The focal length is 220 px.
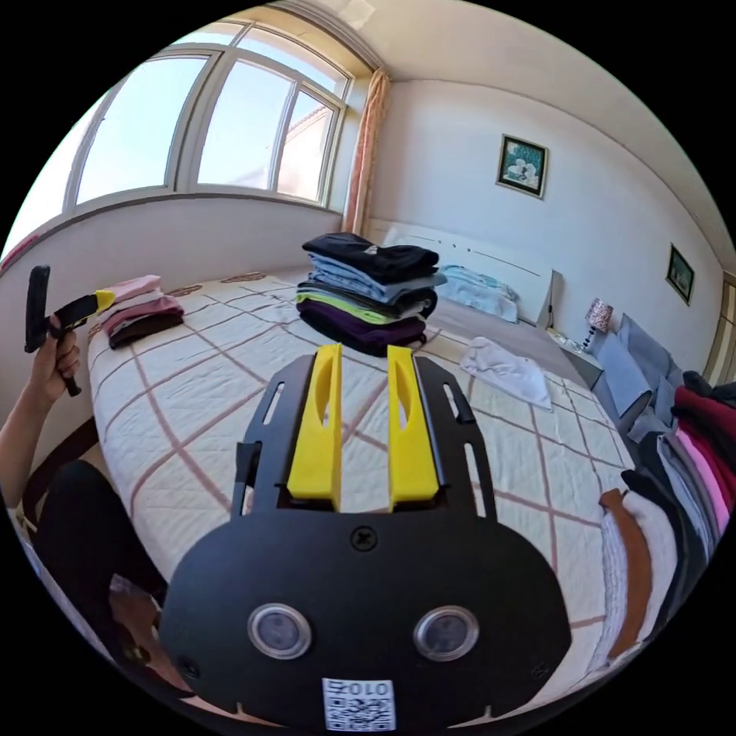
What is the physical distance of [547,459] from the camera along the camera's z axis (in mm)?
313

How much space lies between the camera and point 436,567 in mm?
36

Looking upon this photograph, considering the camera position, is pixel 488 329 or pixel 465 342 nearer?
pixel 465 342

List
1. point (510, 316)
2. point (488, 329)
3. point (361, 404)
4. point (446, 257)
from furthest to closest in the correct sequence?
1. point (446, 257)
2. point (510, 316)
3. point (488, 329)
4. point (361, 404)

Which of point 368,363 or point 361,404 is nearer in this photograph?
point 361,404

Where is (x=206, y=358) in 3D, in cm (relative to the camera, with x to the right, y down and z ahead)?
(-35.6, -2.4, 40.4)

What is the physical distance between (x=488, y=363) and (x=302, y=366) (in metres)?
0.62

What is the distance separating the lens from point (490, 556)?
0.04 meters

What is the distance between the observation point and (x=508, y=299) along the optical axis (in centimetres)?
140.6

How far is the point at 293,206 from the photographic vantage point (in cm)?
124.0

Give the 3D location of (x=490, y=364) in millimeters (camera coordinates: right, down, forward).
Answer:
(363, -14, 587)

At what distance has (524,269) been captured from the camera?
149.3 cm

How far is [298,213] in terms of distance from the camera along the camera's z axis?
51.31 inches

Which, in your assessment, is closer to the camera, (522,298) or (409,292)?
(409,292)

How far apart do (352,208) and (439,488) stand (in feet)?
6.78

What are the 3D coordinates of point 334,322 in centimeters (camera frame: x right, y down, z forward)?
(-9.3, -12.8, 59.7)

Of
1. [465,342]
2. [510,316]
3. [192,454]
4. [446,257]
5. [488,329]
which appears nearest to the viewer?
[192,454]

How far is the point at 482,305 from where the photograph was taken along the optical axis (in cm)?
138.7

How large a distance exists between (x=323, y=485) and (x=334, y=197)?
7.626ft

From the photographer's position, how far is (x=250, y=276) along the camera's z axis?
1.07 metres

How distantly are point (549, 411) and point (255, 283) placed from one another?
127.5 cm

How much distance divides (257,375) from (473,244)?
199.3 centimetres

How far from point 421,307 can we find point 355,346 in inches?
9.63
